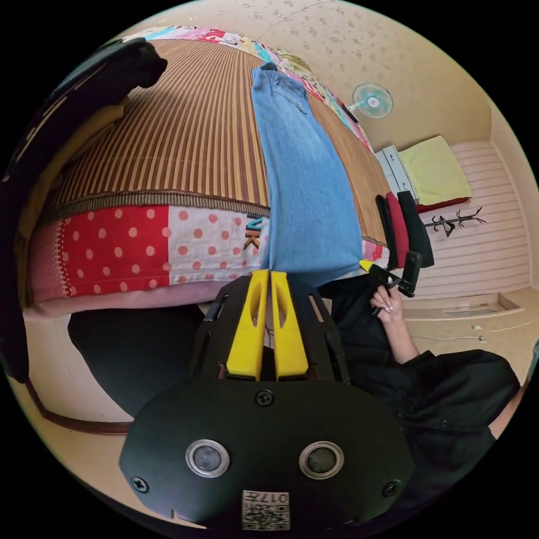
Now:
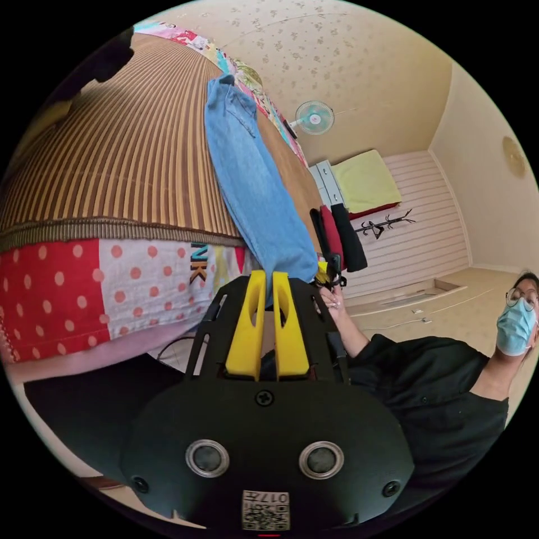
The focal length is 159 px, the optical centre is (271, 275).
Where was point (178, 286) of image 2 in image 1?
[233, 249]
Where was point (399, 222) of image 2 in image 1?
[470, 220]
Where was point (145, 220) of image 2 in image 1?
[207, 193]
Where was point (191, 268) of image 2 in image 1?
[246, 235]
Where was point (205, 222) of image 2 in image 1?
[261, 198]
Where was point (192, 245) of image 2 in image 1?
[248, 216]
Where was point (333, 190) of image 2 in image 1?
[402, 177]
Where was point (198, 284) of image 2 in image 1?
[251, 251]
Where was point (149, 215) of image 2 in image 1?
[211, 189]
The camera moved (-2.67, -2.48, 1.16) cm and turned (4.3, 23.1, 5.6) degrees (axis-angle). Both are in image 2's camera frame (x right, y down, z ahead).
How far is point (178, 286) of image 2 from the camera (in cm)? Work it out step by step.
In image 1: (233, 249)
Lens distortion: too large to triangulate
Estimated depth ≈ 16.9 cm
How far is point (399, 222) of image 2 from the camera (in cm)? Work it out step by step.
In image 1: (470, 220)
Lens distortion: too large to triangulate
Estimated depth ≈ 218.0 cm
